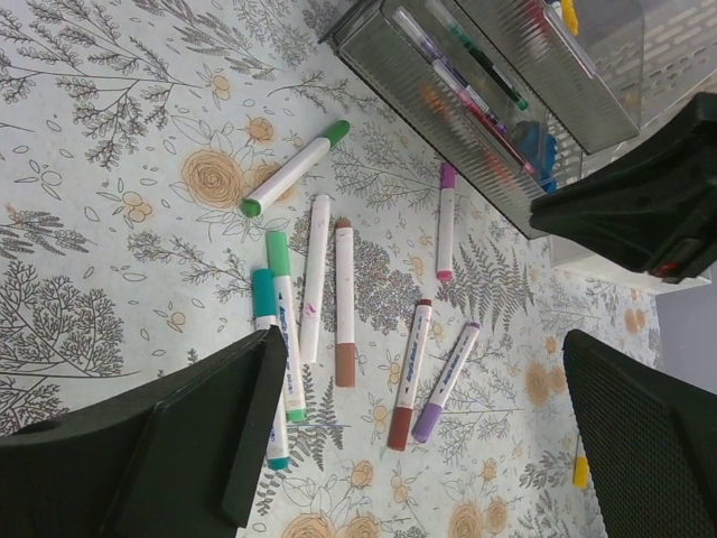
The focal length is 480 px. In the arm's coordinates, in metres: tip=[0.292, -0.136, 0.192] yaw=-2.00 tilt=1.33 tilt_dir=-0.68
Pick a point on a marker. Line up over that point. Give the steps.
Marker: at (434, 408)
Going straight down, the gripper lands at: (196, 386)
Gap right in the picture ~ 0.182 m
Gap up in the picture ~ -0.001 m
Picture right, in the arm's axes = (cos(yaw), sin(yaw)) = (cos(-2.00), sin(-2.00)) = (-0.416, -0.909)
Picture up, in the arm's axes = (-sin(yaw), cos(yaw)) = (0.909, -0.416)
Move = gap right * picture right + gap up * picture up = 0.182 * (-0.416, -0.909) + (-0.001) * (0.909, -0.416) = (-0.077, -0.165) m
Target = tip + move = (0.292, -0.136) + (-0.077, -0.165) = (0.215, -0.301) m
Length of the move = sqrt((-0.077)**2 + (-0.165)**2) = 0.182 m
Already lined up (within 0.02 m)? 0.182 >= 0.02, so no
